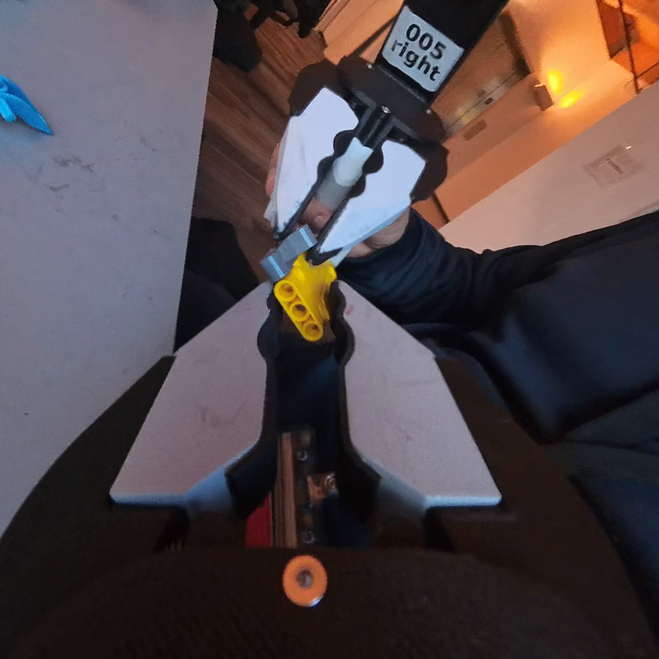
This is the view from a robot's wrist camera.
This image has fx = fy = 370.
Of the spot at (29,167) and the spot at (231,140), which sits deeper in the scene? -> The spot at (231,140).
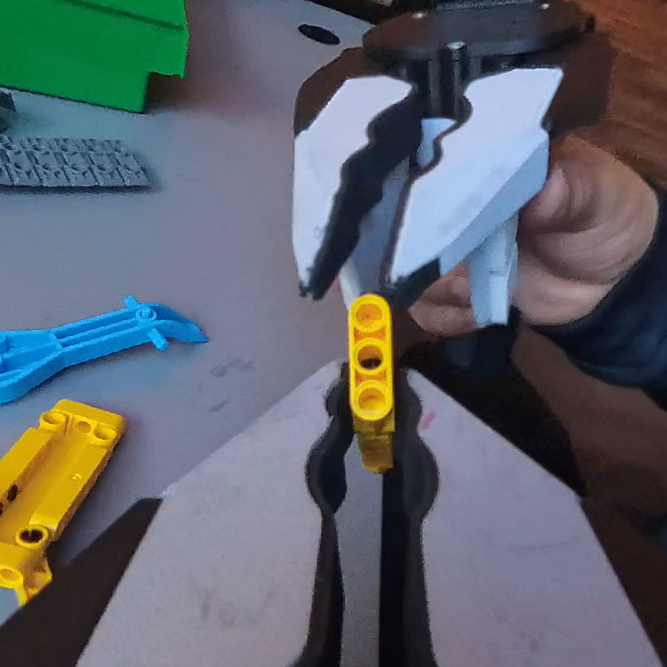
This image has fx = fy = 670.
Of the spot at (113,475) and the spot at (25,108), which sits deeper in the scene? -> The spot at (25,108).
